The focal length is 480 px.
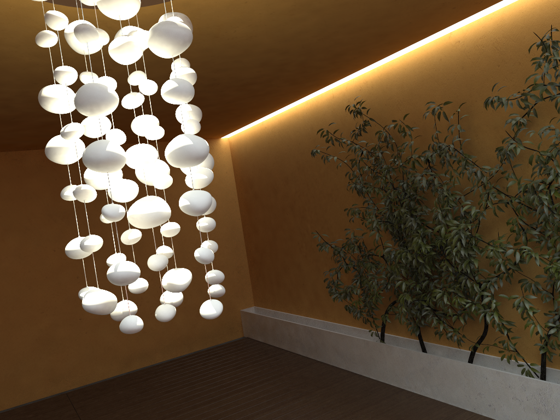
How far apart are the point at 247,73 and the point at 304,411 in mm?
2994

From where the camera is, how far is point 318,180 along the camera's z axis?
5.58 meters

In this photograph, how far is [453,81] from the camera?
3.86m

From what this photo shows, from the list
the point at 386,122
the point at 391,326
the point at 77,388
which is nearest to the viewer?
the point at 386,122

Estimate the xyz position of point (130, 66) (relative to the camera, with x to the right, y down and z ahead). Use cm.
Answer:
(-107, -103, 348)

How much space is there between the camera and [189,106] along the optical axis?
2058 mm

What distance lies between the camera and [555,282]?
331 centimetres

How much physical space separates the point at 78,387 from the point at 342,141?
4460mm

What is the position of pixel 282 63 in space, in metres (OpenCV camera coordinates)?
(0.02, -1.20, 3.97)

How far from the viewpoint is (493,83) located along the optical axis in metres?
3.58

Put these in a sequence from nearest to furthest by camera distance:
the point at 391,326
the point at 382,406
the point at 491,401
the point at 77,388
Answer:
1. the point at 491,401
2. the point at 382,406
3. the point at 391,326
4. the point at 77,388

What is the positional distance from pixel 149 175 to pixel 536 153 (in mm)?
2680

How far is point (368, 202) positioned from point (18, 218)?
4.18 metres

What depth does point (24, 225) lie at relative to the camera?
5.88m

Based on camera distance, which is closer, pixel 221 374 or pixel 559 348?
pixel 559 348

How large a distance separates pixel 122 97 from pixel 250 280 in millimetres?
3884

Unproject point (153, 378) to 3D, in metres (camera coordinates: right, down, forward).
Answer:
(-1.54, 2.05, 5.92)

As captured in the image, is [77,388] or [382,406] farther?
[77,388]

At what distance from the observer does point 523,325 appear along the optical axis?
3.63 metres

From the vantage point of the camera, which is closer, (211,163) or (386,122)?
(211,163)

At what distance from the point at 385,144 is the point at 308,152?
1.27m

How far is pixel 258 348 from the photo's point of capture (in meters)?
6.48

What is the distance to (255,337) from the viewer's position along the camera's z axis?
22.8ft
